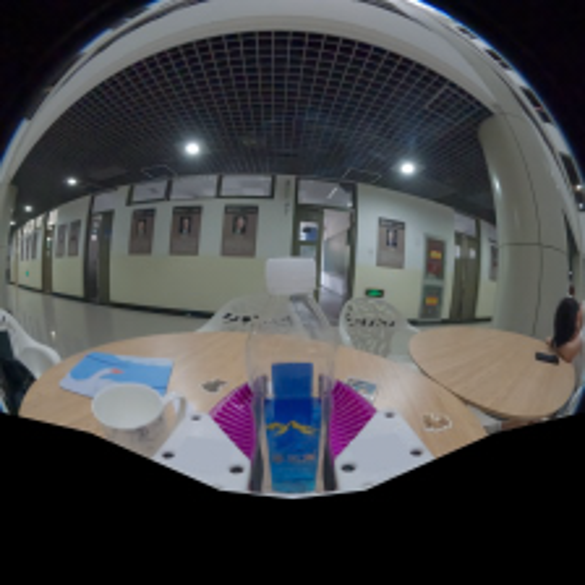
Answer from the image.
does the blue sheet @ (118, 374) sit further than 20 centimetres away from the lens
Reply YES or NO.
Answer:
YES
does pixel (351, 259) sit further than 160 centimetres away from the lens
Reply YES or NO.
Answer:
YES
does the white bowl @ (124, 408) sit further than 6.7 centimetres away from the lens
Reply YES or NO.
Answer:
YES
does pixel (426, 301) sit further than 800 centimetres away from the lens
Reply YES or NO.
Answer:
NO
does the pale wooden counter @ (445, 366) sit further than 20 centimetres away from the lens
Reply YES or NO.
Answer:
YES
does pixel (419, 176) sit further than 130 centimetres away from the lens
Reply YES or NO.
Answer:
YES
